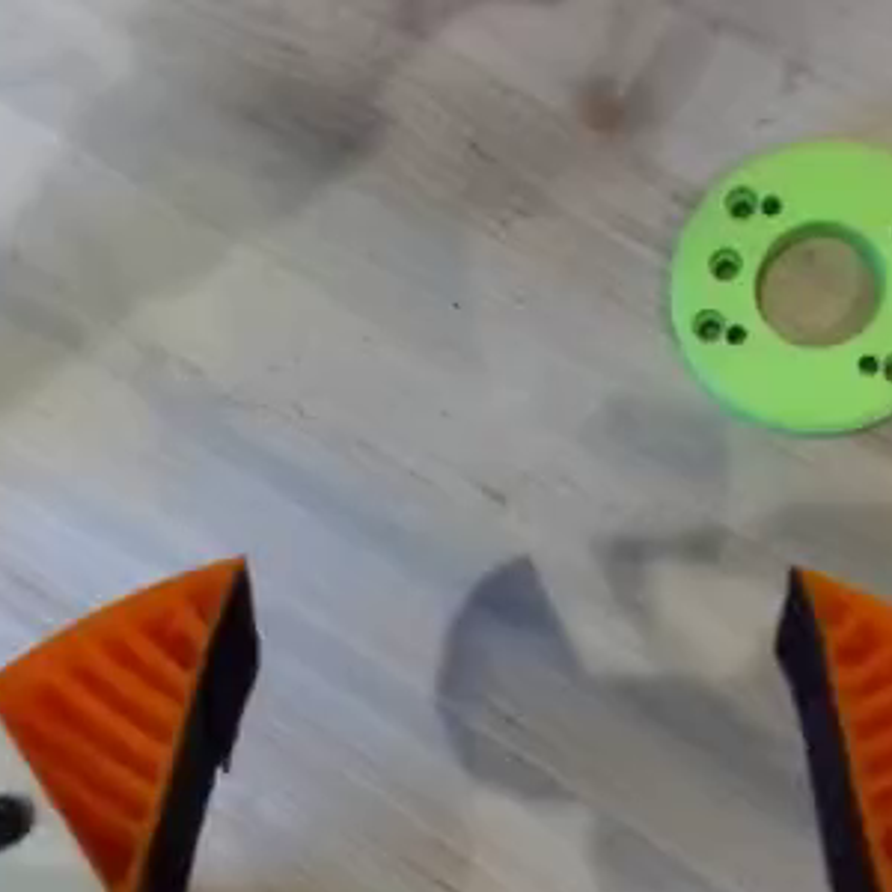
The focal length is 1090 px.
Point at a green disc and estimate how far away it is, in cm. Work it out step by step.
Location: (822, 286)
Edge pixels: (822, 144), (822, 432)
Apparent span = 432 - 144 = 288 px
Real span ≈ 8.7 cm
Distance = focal length × real span / apparent span = 1090 × 8.7 / 288 = 32.9 cm
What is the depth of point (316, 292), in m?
0.38
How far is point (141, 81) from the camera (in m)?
0.39
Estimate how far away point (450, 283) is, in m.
0.37
